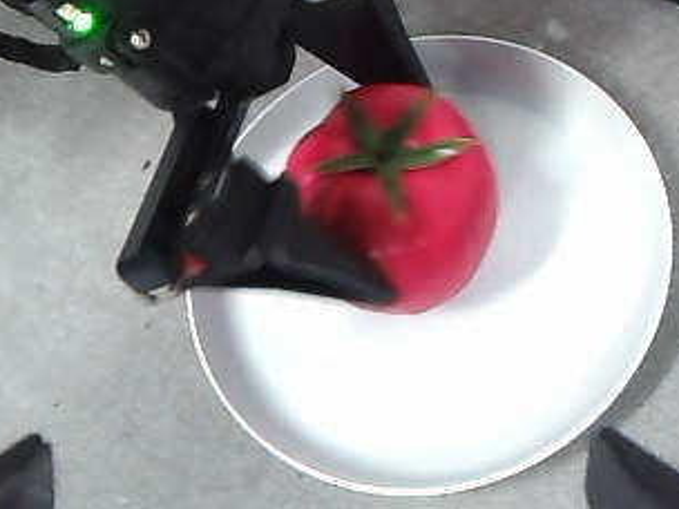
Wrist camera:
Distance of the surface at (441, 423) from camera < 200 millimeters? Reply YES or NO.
NO
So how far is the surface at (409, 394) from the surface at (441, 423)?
about 16 millimeters
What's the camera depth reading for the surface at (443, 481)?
about 349 millimeters
